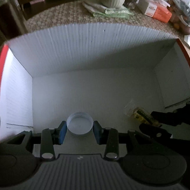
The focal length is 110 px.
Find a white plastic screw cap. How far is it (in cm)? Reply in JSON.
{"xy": [80, 125], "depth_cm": 16.0}
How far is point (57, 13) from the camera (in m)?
0.276
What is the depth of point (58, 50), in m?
0.146
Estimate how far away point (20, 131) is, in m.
0.132
